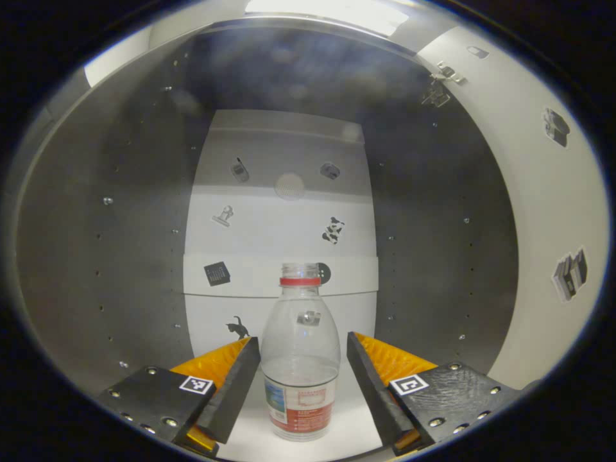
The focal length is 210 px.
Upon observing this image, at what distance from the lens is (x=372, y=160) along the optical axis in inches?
16.86

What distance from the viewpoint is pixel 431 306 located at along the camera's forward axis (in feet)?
0.786

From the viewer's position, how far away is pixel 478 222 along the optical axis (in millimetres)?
179

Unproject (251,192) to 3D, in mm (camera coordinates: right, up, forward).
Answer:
(-106, 81, 368)

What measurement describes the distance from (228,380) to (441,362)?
0.913 feet

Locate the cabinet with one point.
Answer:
[86,256]

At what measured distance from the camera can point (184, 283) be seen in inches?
11.82

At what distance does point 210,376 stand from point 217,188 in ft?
1.149

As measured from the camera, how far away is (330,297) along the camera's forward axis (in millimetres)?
357

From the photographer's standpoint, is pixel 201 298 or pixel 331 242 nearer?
pixel 201 298

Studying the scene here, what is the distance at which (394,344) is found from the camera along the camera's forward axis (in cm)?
29.6

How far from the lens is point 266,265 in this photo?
0.344 meters

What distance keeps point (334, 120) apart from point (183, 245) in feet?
1.578

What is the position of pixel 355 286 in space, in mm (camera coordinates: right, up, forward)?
(90, -120, 370)

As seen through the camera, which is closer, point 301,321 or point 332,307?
point 301,321

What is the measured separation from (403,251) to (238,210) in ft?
0.989

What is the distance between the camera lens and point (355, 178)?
0.431m

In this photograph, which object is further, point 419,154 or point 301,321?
point 419,154
